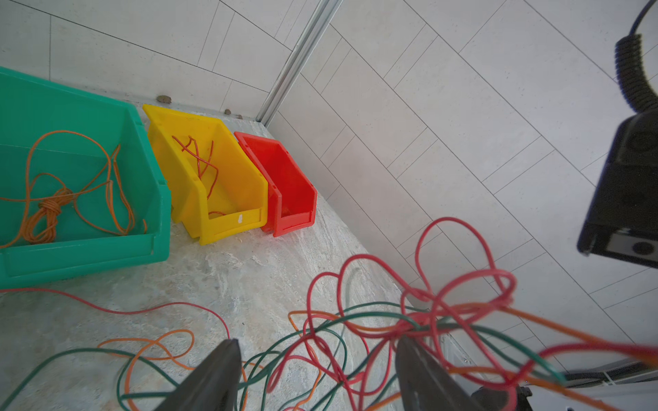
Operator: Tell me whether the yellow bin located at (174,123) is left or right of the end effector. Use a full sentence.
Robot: Relative to the gripper, the yellow bin located at (174,123) is on the left.
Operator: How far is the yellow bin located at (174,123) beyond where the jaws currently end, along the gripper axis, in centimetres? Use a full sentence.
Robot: The gripper's remaining advance to be level with the yellow bin located at (174,123) is 27.8 centimetres.
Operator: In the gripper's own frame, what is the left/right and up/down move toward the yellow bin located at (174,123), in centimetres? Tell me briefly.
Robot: Move 20.2 centimetres to the left and 5.1 centimetres up.
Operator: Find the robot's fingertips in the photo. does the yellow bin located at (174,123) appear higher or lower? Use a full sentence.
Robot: The yellow bin located at (174,123) is higher in the photo.
